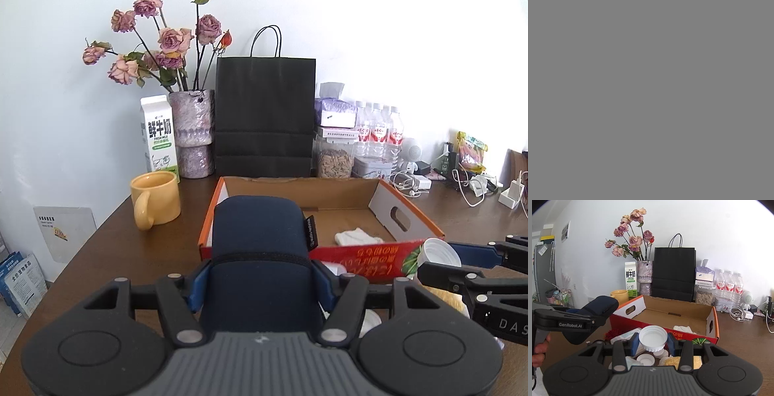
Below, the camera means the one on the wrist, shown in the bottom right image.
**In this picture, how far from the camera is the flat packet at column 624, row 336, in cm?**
24.1 centimetres

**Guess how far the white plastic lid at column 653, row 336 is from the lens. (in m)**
0.140 metres

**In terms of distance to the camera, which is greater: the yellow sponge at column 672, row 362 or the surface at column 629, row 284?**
the surface at column 629, row 284

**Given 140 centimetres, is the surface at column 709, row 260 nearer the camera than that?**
yes

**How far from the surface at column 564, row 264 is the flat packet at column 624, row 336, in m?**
2.015 metres

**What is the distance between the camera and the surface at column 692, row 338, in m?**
0.244 metres

